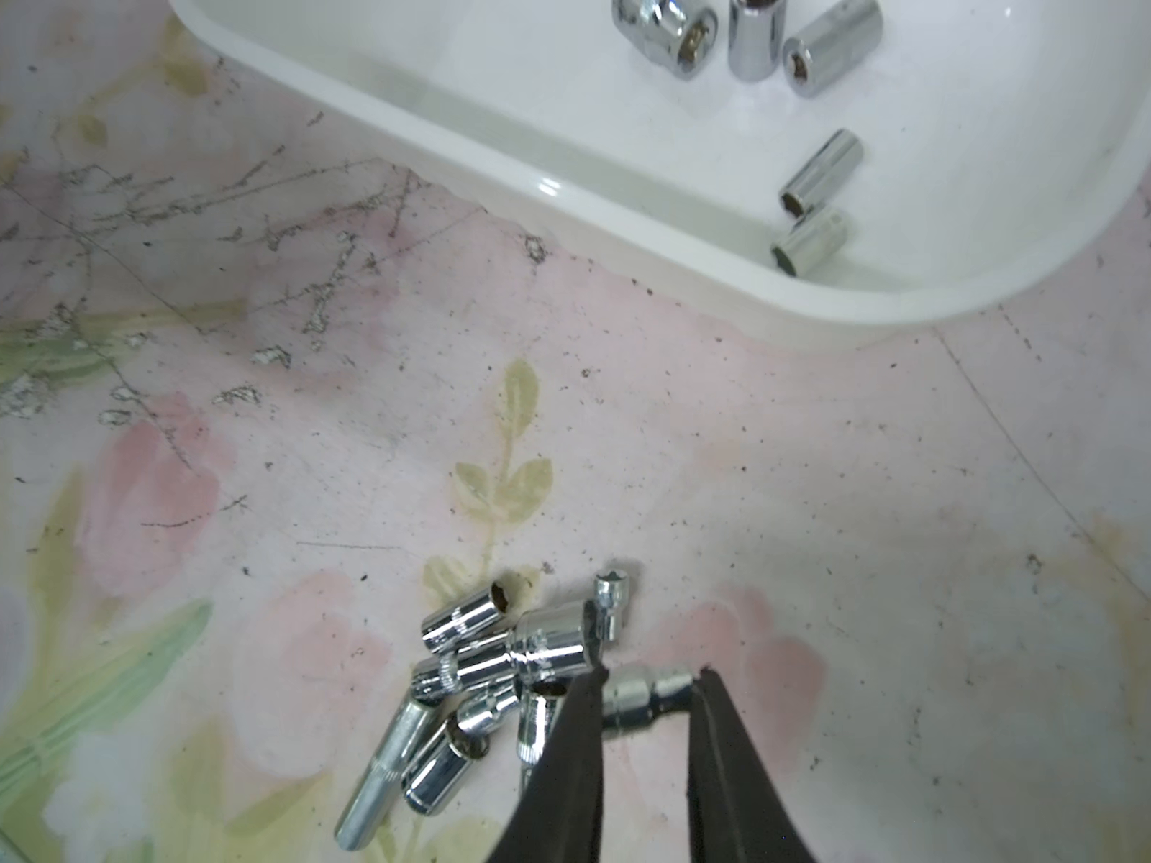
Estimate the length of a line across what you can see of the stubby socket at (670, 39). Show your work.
Real size ≈ 3.0 cm
Opposite edges: (628, 39), (714, 39)
Apparent size = 714 - 628 = 86 px
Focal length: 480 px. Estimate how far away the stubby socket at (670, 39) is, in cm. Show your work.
Depth = focal length × real size / apparent size = 480 × 3.0 / 86 = 16.7 cm
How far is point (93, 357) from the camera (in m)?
0.20
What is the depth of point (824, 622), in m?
0.14
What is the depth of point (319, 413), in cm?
18.0
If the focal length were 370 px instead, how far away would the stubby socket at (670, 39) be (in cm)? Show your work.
Depth = focal length × real size / apparent size = 370 × 3.0 / 86 = 12.9 cm
